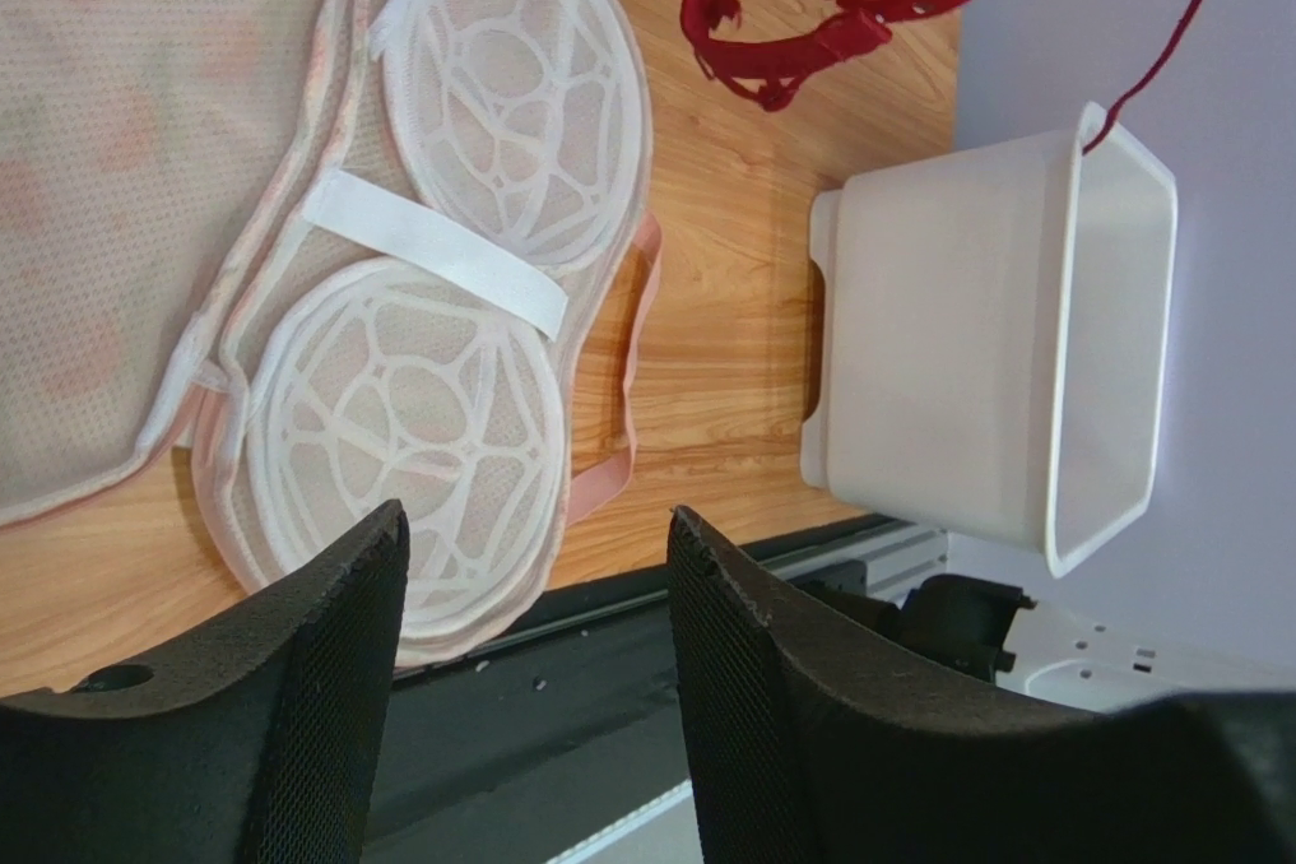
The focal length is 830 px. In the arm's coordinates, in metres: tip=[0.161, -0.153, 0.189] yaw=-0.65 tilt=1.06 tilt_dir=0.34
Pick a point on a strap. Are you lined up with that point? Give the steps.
Strap: pixel (351, 205)
Going straight down, the gripper lands at: (161, 443)
Offset right in the picture ≈ 0.063 m
Offset up in the picture ≈ 0.086 m
Picture right, in the arm's axes = (cos(yaw), sin(yaw)) = (cos(-0.65), sin(-0.65)) = (0.796, -0.605)
Picture up, in the arm's axes = (-sin(yaw), cos(yaw)) = (0.605, 0.796)
Move = offset right × picture right + offset up × picture up = 0.063 × (0.796, -0.605) + 0.086 × (0.605, 0.796) = (0.102, 0.030) m
New position = tip + move = (0.161, -0.153) + (0.102, 0.030) = (0.263, -0.123) m
Length of the move = √(0.102² + 0.030²) = 0.106 m
Lined up (within 0.02 m)? 0.106 ≥ 0.02, so no
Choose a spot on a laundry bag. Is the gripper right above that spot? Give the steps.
Laundry bag: pixel (203, 196)
Going straight down, the gripper lands at: (161, 443)
Offset right in the picture ≈ 0.014 m
Offset up in the picture ≈ 0.084 m
Picture right, in the arm's axes = (cos(yaw), sin(yaw)) = (cos(-0.65), sin(-0.65)) = (0.796, -0.605)
Picture up, in the arm's axes = (-sin(yaw), cos(yaw)) = (0.605, 0.796)
Move = offset right × picture right + offset up × picture up = 0.014 × (0.796, -0.605) + 0.084 × (0.605, 0.796) = (0.062, 0.058) m
New position = tip + move = (0.161, -0.153) + (0.062, 0.058) = (0.223, -0.095) m
Length of the move = √(0.062² + 0.058²) = 0.085 m
Lined up (within 0.02 m)? 0.085 ≥ 0.02, so no
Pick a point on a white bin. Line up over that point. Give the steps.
White bin: pixel (990, 247)
Going straight down, the gripper lands at: (161, 443)
Offset right in the picture ≈ 0.428 m
Offset up in the picture ≈ 0.100 m
Picture right, in the arm's axes = (cos(yaw), sin(yaw)) = (cos(-0.65), sin(-0.65)) = (0.796, -0.605)
Picture up, in the arm's axes = (-sin(yaw), cos(yaw)) = (0.605, 0.796)
Move = offset right × picture right + offset up × picture up = 0.428 × (0.796, -0.605) + 0.100 × (0.605, 0.796) = (0.401, -0.179) m
New position = tip + move = (0.161, -0.153) + (0.401, -0.179) = (0.562, -0.332) m
Length of the move = √(0.401² + (-0.179)²) = 0.439 m
Already lined up (within 0.02 m)? 0.439 ≥ 0.02, so no
